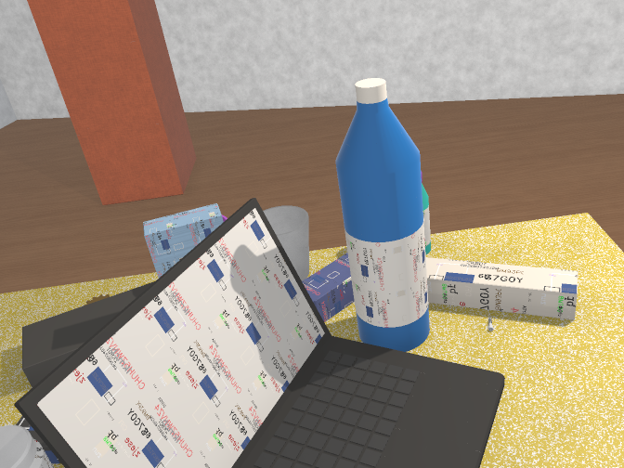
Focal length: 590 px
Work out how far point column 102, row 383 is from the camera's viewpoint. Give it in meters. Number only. 0.479
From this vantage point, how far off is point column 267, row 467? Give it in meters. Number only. 0.566
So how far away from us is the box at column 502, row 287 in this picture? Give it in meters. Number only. 0.707
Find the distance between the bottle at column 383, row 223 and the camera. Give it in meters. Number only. 0.602
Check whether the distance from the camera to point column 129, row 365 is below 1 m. yes
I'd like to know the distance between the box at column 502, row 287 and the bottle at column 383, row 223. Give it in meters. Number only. 0.204
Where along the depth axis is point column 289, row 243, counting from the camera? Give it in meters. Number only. 0.797
